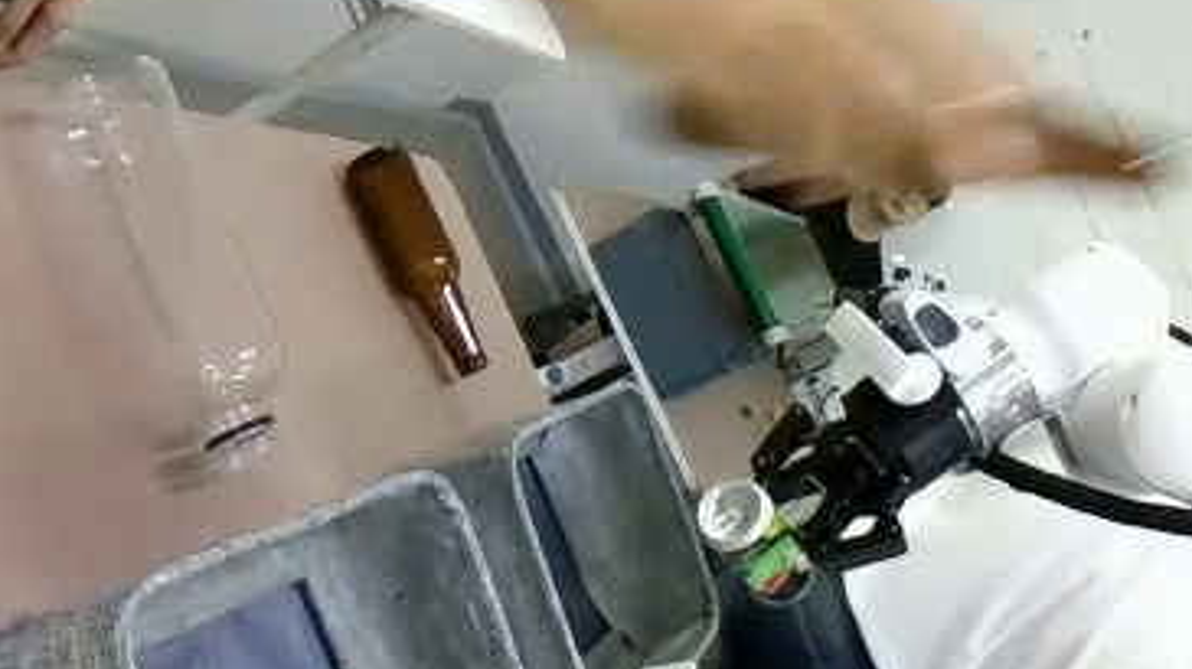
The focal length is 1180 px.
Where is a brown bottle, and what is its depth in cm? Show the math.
Position in the image: (396, 210)
Edges: (368, 150), (471, 372)
Span in pixels = sqrt((471 - 368)**2 + (372 - 150)**2) = 245 px
Real span ~ 19.0 cm
Depth = focal length * real span / span in pixels = 1180 * 19.0 / 245 = 91.5 cm
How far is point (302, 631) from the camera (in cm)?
63.7
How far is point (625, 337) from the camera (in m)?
1.85
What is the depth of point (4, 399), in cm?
51.7
